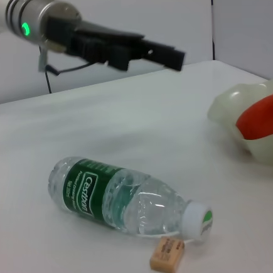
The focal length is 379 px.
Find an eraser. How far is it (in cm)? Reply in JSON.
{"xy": [166, 256], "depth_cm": 33.8}
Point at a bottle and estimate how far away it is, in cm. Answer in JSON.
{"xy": [121, 194], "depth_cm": 36.5}
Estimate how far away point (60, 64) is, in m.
0.87
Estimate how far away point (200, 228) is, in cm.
33.6
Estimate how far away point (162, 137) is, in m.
0.58
